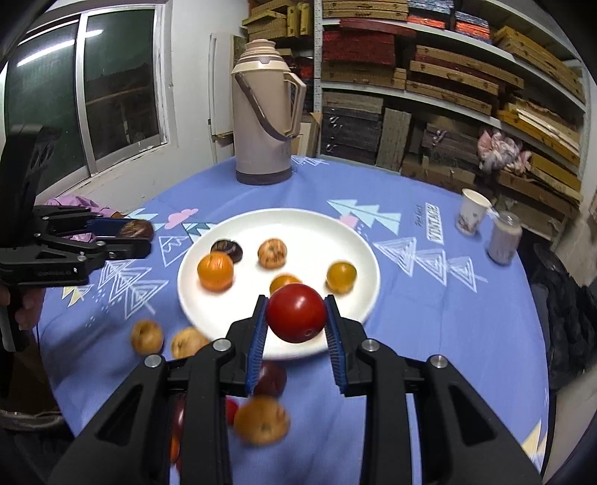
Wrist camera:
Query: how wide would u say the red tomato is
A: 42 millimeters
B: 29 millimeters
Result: B
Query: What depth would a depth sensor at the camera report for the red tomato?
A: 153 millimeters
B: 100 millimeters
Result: B
